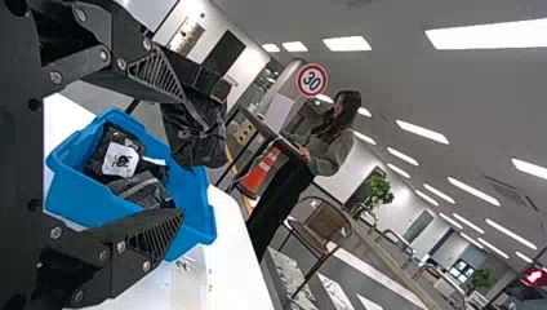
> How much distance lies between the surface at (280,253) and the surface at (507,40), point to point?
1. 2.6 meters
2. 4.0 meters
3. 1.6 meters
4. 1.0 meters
1.
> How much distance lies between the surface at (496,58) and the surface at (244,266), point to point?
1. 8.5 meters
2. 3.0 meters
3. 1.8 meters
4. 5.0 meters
2.
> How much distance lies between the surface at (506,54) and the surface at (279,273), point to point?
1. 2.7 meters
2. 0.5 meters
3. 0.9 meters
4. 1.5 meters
1.
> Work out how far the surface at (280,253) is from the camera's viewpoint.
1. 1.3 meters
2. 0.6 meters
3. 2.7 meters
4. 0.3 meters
3.
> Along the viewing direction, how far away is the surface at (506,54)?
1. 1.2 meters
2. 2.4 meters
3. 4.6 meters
2.
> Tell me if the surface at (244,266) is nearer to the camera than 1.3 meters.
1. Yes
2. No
1.
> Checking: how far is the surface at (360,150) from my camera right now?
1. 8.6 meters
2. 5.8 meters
2.
